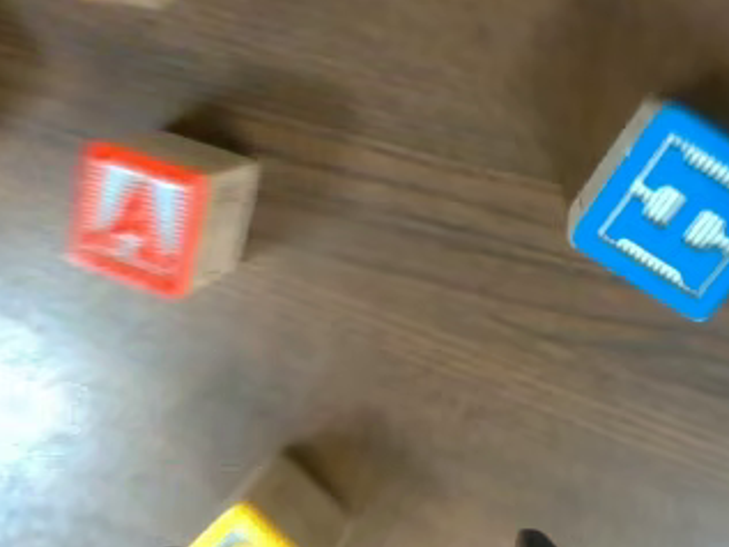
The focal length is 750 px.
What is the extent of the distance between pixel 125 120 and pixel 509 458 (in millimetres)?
134

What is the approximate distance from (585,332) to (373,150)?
2.63 inches

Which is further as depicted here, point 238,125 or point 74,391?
point 74,391

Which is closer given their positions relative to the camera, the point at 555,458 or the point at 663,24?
the point at 663,24

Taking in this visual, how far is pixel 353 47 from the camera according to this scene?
0.585 feet

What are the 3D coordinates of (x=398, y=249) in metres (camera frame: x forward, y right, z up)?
(0.187, 0.008, 0.006)

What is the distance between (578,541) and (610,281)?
0.071m

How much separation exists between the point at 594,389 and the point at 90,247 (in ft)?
0.412

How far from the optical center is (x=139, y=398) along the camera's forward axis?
0.218 meters

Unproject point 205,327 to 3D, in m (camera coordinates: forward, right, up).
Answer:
(0.206, -0.045, -0.015)

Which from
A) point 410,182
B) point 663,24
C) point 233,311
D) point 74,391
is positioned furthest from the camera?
point 74,391

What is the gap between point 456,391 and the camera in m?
0.192

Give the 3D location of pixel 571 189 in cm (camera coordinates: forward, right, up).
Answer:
(17.3, 4.7, 1.9)

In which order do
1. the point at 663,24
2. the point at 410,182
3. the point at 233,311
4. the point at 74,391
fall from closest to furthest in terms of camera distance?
1. the point at 663,24
2. the point at 410,182
3. the point at 233,311
4. the point at 74,391

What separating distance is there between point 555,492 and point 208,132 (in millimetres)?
129

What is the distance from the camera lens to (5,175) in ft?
0.691

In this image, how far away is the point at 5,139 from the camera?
20.8 centimetres

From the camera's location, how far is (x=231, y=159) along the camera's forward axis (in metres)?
0.182

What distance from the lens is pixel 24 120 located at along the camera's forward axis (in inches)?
8.06

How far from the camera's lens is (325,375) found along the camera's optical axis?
20.1 cm

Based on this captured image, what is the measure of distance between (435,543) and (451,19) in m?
0.136

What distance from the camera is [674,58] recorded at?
16.2cm

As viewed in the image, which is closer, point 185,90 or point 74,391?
point 185,90
